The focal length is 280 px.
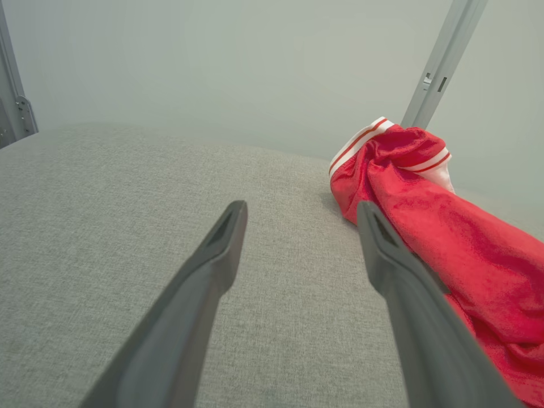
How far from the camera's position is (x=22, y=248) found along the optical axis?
0.723ft

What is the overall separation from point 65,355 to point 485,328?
0.29 meters

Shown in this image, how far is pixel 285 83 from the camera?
0.65 m

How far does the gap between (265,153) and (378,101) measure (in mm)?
395

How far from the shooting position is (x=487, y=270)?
0.21m

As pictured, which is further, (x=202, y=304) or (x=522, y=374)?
(x=522, y=374)

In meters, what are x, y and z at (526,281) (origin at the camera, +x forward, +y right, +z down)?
(0.193, 0.193, 0.059)

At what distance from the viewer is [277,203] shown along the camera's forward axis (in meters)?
0.31

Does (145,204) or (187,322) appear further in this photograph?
(145,204)

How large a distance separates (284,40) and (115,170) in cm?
47.0

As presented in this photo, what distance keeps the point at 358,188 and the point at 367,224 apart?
0.19m

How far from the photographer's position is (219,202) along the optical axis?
29.4 cm

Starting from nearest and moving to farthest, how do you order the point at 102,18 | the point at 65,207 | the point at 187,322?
the point at 187,322
the point at 65,207
the point at 102,18

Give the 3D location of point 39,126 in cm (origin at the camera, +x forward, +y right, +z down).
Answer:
(76.4, -62.6, -20.9)

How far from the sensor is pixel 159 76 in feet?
2.18

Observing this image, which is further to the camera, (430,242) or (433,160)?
(433,160)

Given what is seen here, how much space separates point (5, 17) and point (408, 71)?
923 mm

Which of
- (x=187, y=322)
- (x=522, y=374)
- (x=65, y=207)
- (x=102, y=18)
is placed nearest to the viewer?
(x=187, y=322)

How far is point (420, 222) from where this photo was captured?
240 millimetres

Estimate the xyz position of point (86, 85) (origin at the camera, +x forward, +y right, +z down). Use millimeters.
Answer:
(691, -453, -292)

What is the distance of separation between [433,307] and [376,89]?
2.228 ft

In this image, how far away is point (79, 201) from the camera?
0.884ft

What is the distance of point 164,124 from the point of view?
0.73 metres
